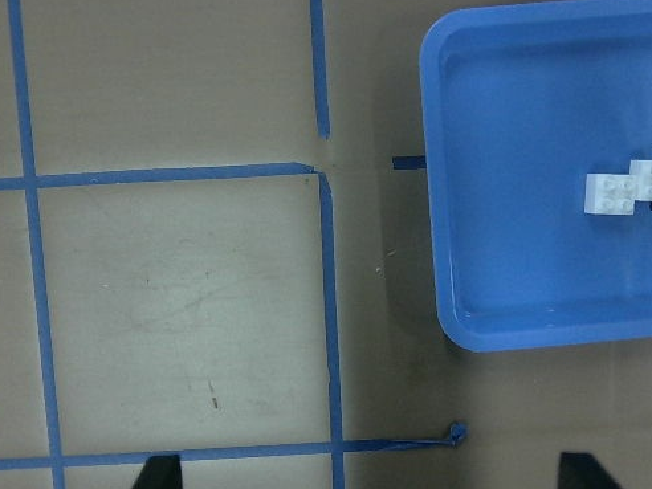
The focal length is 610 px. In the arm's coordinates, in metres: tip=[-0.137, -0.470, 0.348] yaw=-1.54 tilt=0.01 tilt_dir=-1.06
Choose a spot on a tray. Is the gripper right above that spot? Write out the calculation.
Tray: pixel (543, 94)
Where the gripper would land: (335, 266)
Gap right in the image ≈ 0.172 m
Gap up in the image ≈ 0.140 m
Image right, in the arm's axes = (cos(yaw), sin(yaw)) = (cos(-1.54), sin(-1.54)) = (0.031, -1.000)
Image up, in the arm's axes = (-sin(yaw), cos(yaw)) = (1.000, 0.031)
Move = gap right × image right + gap up × image up = 0.172 × (0.031, -1.000) + 0.140 × (1.000, 0.031) = (0.145, -0.168) m
Goal = tip + move = (-0.137, -0.470) + (0.145, -0.168) = (0.008, -0.638) m
Length of the move = √(0.145² + (-0.168)²) = 0.222 m
Lined up (within 0.02 m)? 0.222 ≥ 0.02, so no
